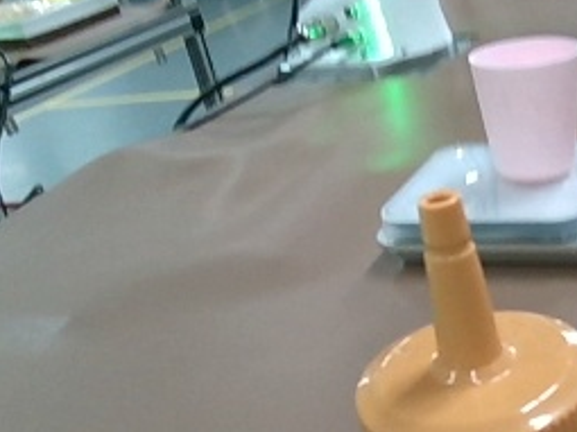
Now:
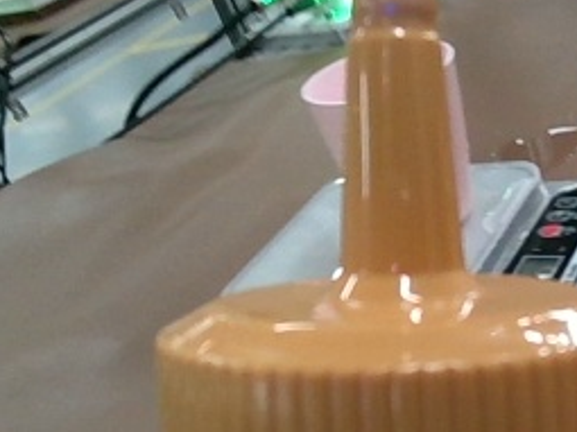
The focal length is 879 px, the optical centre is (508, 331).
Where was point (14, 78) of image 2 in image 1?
[13, 94]
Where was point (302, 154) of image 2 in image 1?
[375, 147]
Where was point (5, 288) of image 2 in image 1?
[124, 229]
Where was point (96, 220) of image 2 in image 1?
[193, 186]
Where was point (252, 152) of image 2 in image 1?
[326, 145]
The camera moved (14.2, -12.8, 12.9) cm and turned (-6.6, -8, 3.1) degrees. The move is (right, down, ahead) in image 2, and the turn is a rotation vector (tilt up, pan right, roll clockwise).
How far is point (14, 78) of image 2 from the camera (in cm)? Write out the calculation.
In image 1: (13, 94)
Lens distortion: small
Without the rotation = (13, 94) rotated by (6.6, 8, -3.1) degrees = (136, 25)
Disparity in x = 136 - 14 = 122 px
Pixels from centre = 136 - 508 = -372 px
Depth = (focal length * move right - pixels from centre * move ahead) / disparity = (879 * 14.2 - (-372) * 12.9) / 122 = (12481.8 - (-4798.8)) / 122 = 17280.6 / 122 = 141.6 cm
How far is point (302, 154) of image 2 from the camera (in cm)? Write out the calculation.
In image 1: (375, 147)
Lens distortion: small
Without the rotation = (375, 147) rotated by (6.6, 8, -3.1) degrees = (484, 45)
Disparity in x = 484 - 302 = 182 px
Pixels from centre = 484 - 508 = -24 px
Depth = (focal length * move right - pixels from centre * move ahead) / disparity = (879 * 14.2 - (-24) * 12.9) / 182 = (12481.8 - (-309.6)) / 182 = 12791.4 / 182 = 70.3 cm
